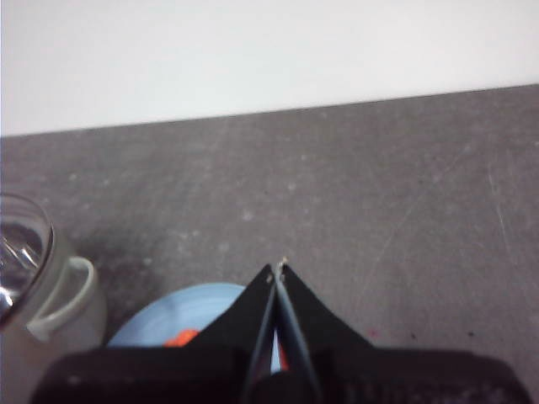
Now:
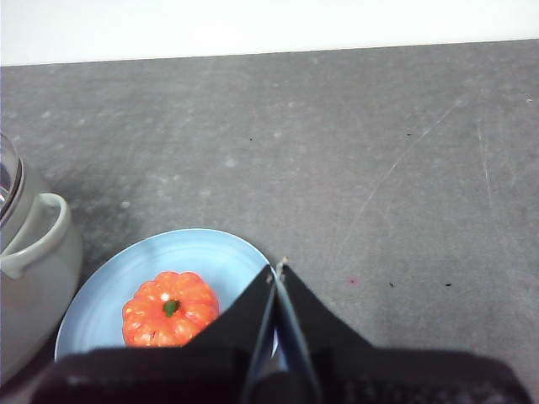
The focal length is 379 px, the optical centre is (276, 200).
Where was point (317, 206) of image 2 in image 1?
[333, 257]
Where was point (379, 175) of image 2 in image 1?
[393, 223]
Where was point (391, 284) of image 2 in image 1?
[412, 336]
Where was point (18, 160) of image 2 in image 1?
[50, 227]
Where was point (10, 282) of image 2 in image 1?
[39, 345]
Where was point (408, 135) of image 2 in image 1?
[420, 182]
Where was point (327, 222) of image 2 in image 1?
[344, 273]
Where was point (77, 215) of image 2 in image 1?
[101, 275]
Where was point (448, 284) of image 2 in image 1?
[471, 334]
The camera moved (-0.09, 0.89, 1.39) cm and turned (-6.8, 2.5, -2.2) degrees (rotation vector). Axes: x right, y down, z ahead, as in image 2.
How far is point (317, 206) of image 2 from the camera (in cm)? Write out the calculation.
In image 1: (333, 257)
Lens distortion: small
Corrected for the turn = (333, 257) rotated by (6.8, -2.5, 2.2) degrees = (314, 213)
Disparity in y = 213 − 206 = 7 px, too small to triangulate
Estimated depth ≈ 44.6 cm
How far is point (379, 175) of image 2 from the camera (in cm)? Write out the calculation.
In image 1: (393, 223)
Lens distortion: small
Corrected for the turn = (393, 223) rotated by (6.8, -2.5, 2.2) degrees = (375, 182)
Disparity in y = 182 − 175 = 7 px, too small to triangulate
Estimated depth ≈ 47.5 cm
